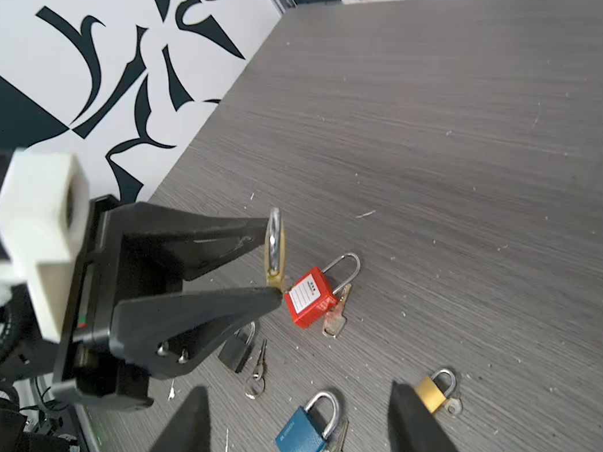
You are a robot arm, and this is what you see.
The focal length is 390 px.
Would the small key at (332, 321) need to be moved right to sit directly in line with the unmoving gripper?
no
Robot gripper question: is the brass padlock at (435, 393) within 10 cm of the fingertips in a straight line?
no
